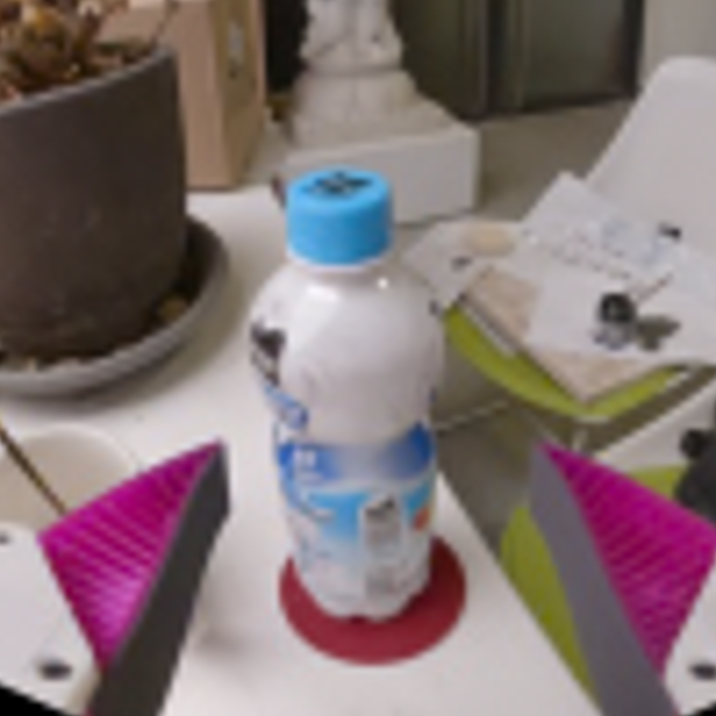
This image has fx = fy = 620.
<question>Distance from camera: which is greater, the large grey pot at pixel (60,196) or the white table at pixel (261,683)?</question>
<answer>the large grey pot</answer>
<question>Compute the depth of the round red coaster at pixel (375,640) in camera coordinates.</question>
<answer>277 mm</answer>
<question>Distance from camera to pixel (698,132): does it exceed 390 mm? Return a boolean.</question>
<answer>true</answer>
<question>How far away from the viewer does pixel (347,705) sit?</question>
<answer>252 mm</answer>
